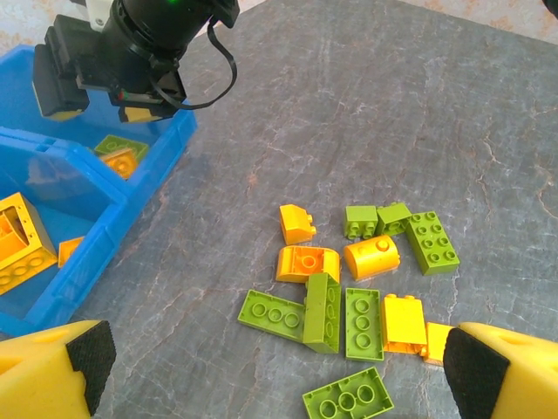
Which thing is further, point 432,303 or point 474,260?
point 474,260

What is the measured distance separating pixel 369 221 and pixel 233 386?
7.94 inches

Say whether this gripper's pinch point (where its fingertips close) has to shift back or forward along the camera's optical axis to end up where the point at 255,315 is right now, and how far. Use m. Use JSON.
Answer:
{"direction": "forward", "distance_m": 0.225}

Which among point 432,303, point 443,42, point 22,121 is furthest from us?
point 443,42

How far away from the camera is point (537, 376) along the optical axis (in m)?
0.06

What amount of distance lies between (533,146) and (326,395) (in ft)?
1.36

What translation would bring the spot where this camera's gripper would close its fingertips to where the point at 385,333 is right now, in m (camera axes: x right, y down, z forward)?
(0.092, 0.069, 0.194)

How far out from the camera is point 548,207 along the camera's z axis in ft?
1.27

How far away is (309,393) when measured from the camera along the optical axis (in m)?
0.27

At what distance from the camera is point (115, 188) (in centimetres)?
34.4

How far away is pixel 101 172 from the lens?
1.095ft

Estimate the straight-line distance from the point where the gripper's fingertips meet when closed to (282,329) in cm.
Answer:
23.2

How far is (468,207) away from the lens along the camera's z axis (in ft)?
1.29

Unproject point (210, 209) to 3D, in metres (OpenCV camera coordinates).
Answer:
(-0.076, 0.000, 0.409)

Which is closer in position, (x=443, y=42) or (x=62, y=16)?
(x=62, y=16)

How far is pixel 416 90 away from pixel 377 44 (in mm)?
145

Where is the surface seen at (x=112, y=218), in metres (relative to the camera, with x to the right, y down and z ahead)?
(-0.161, 0.008, 0.339)

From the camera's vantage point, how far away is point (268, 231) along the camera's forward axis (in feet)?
1.27

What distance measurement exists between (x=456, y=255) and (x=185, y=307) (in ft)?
0.93

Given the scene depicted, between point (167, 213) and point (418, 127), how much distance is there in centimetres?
35.7

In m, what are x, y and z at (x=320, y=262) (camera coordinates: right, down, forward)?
(0.046, 0.052, 0.343)

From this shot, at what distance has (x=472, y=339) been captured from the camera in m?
0.08

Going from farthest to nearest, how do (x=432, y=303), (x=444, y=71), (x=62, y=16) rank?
(x=444, y=71) → (x=432, y=303) → (x=62, y=16)

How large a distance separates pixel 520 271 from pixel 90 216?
1.533ft

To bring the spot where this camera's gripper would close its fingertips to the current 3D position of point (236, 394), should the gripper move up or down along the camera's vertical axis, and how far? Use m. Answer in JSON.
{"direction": "down", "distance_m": 0.122}

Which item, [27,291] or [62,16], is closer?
[62,16]

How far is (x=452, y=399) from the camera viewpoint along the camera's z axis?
0.28 meters
